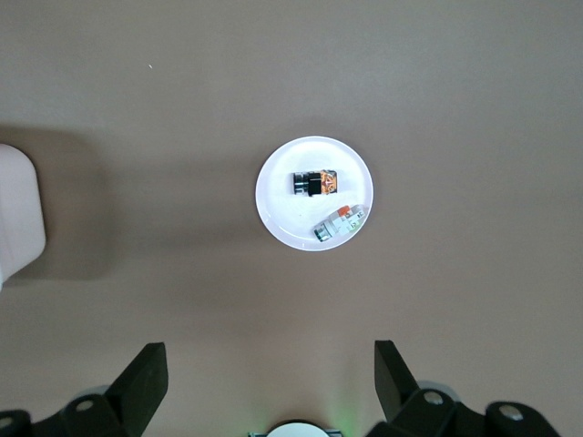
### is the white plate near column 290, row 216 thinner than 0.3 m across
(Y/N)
Y.

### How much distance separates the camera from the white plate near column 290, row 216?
0.579 m.

